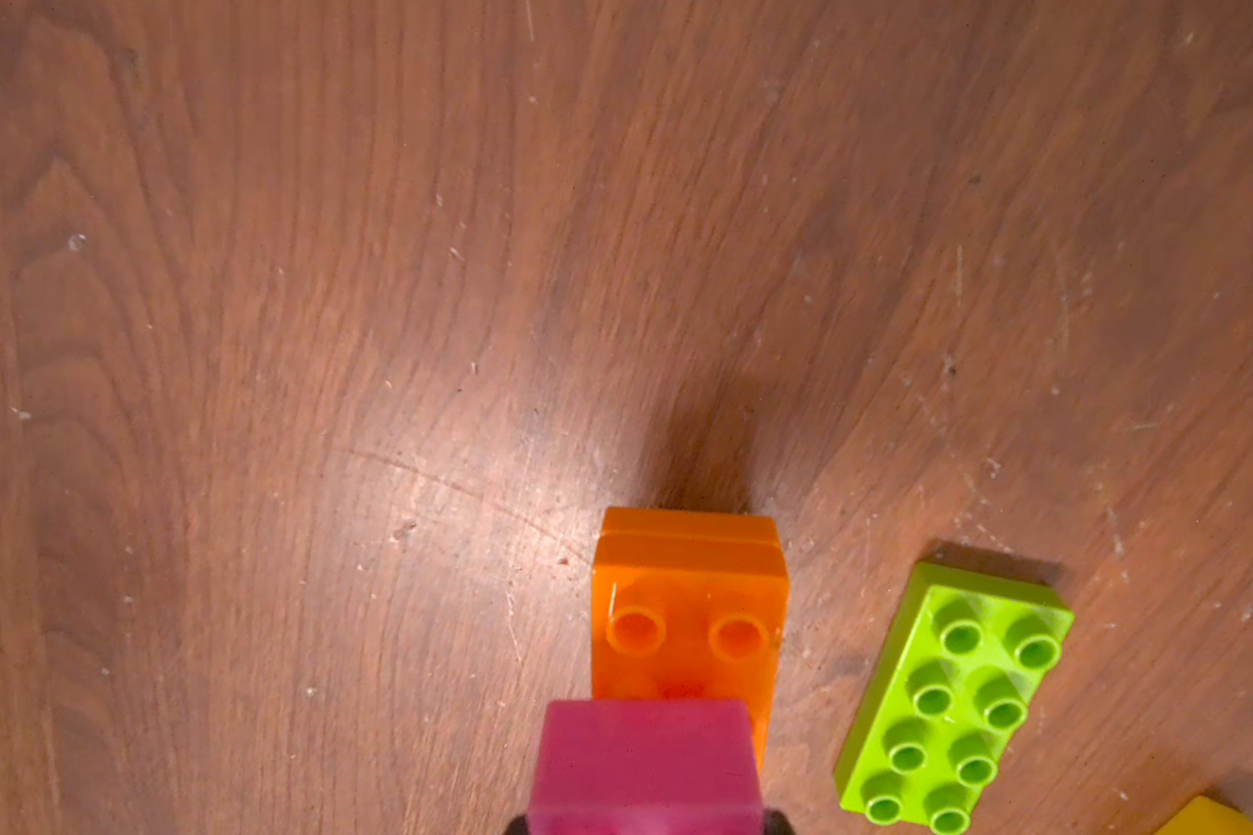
Operator: Measure how far the pink brick at (644,819) and the long green brick at (971,650) are from each other.
Robot: 3.3 inches.
Operator: Depth reading at the pink brick at (644,819)?
Robot: 3.2 inches.
Operator: How far back from the lens is the long green brick at (971,650)?
Robot: 5.1 inches.
Operator: how big is the long green brick at (971,650) lengthwise
Robot: 2.5 inches.
